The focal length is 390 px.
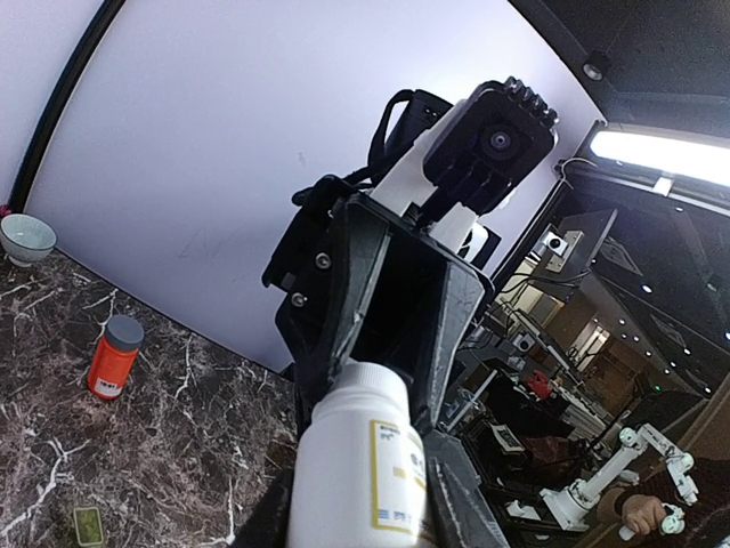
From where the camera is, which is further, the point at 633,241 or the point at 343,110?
the point at 633,241

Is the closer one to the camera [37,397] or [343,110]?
[37,397]

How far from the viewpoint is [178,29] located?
578 mm

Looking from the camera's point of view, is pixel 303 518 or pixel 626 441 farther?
pixel 626 441

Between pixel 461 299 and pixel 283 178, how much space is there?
0.622m

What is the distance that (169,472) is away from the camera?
16.14 inches

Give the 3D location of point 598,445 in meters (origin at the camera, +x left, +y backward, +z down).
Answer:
(-2.319, -3.001, 1.620)

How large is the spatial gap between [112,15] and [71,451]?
733 mm

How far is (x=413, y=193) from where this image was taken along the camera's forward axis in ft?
0.589

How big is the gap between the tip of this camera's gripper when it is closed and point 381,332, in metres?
0.096

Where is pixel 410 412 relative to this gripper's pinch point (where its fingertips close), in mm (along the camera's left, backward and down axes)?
(-14, -23, -12)

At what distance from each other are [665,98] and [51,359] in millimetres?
3470

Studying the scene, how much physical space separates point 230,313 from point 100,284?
27.8 centimetres

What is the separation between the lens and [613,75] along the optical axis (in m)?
2.066

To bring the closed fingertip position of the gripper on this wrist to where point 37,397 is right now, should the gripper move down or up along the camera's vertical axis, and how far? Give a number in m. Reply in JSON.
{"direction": "down", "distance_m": 0.095}

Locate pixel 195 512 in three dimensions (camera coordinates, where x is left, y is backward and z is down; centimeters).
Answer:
(19.1, -38.3, 28.2)

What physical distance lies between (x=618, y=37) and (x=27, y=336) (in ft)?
10.782

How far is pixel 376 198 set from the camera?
0.184 meters

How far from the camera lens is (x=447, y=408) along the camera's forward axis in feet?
3.359

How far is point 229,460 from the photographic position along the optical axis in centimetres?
49.6

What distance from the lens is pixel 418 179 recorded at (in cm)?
17.7

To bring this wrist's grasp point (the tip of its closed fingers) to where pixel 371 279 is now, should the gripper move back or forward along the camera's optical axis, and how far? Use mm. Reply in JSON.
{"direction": "forward", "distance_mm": 40}

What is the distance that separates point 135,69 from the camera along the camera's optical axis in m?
0.589

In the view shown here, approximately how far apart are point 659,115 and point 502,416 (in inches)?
114.85

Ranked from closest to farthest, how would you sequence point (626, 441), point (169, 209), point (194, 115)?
1. point (194, 115)
2. point (169, 209)
3. point (626, 441)

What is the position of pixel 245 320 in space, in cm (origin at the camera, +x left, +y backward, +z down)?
(23.2, -80.4, 9.4)

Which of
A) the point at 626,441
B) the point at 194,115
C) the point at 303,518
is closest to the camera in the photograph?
the point at 303,518
